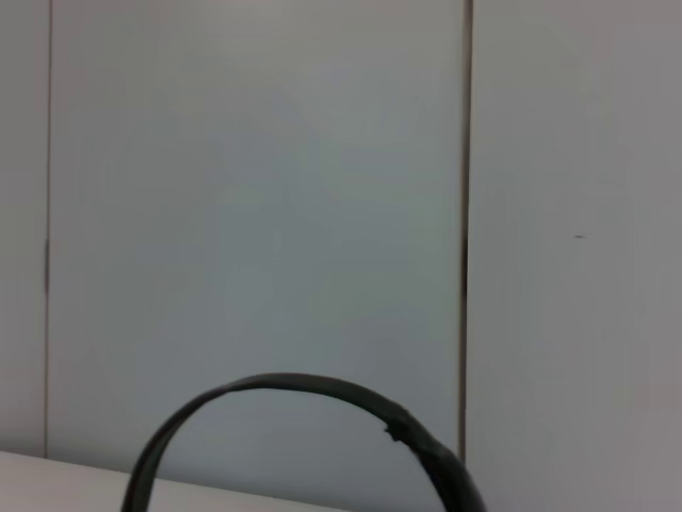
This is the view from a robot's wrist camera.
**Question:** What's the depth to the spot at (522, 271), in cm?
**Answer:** 44.7 cm.

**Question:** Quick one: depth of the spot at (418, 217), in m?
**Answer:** 0.475 m.

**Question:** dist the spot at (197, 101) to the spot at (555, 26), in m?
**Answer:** 0.286 m.

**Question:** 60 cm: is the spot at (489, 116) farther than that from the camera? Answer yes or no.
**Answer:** No.

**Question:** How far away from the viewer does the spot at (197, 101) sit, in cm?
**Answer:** 54.2 cm.

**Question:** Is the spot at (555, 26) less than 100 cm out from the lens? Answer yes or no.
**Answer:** Yes.

